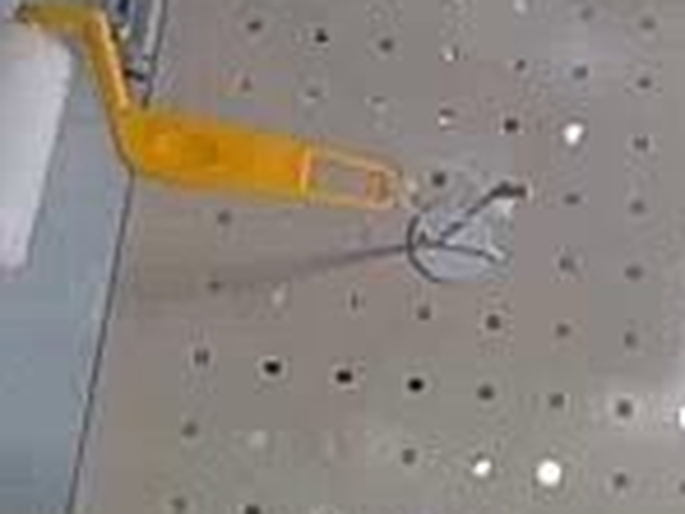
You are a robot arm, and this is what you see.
Depth reading at point (x=543, y=395) in inches? Return JSON.
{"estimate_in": 16.1}
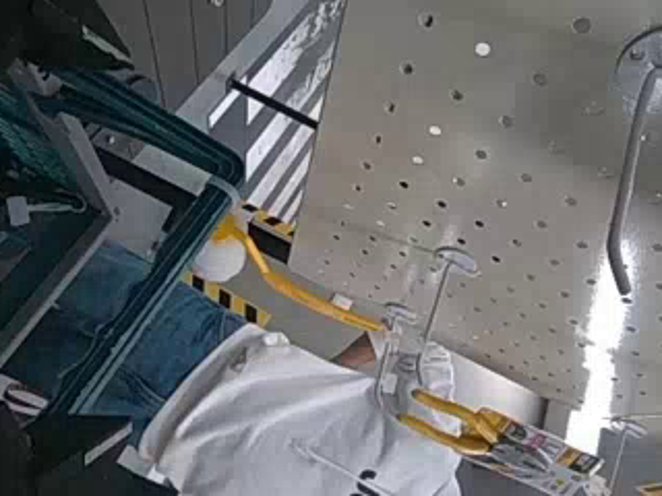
Depth reading at point (x=348, y=230) in inches? Return JSON.
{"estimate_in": 15.4}
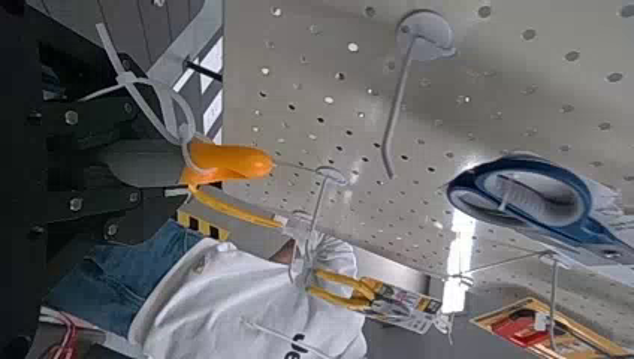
Depth reading at point (x=425, y=36) in inches? Return JSON.
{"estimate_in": 7.9}
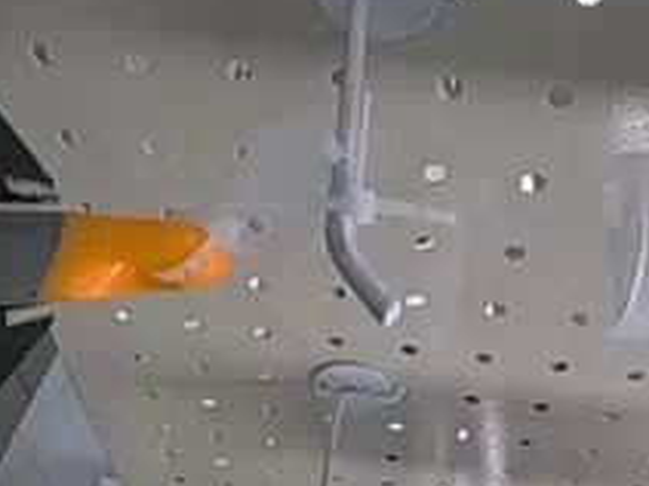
Depth reading at point (x=558, y=241) in inches? Return JSON.
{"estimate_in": 8.4}
